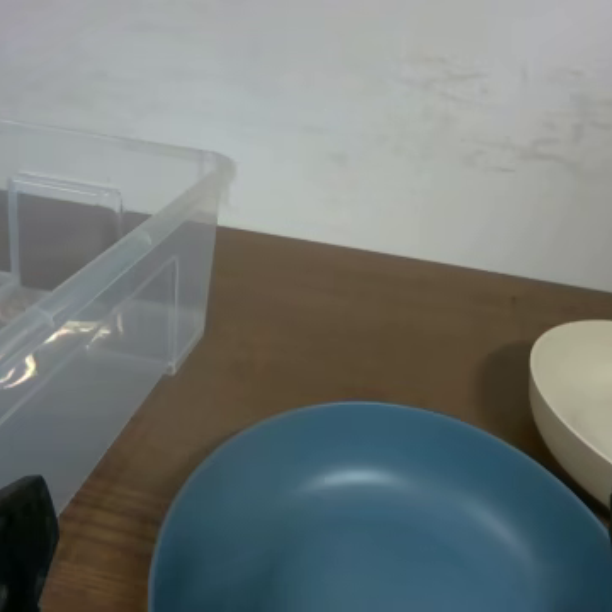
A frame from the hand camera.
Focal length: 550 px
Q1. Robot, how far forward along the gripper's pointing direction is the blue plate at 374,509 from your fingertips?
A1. approximately 16.2 cm

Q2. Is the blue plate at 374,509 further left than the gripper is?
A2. no

